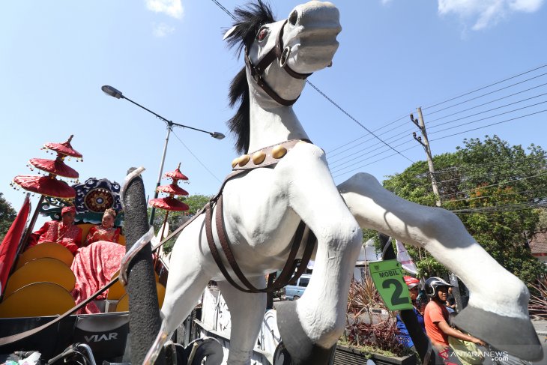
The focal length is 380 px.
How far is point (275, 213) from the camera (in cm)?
206.2
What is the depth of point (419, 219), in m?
2.013
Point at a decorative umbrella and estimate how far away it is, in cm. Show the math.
Location: (49, 178)
Edges: (22, 247), (73, 135)
Span in the image = sqrt((73 - 22)**2 + (247 - 135)**2) = 123 px
Real span ~ 160.5 cm
Depth = focal length * real span / span in the image = 380 * 160.5 / 123 = 495.9 cm
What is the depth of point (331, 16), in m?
2.142
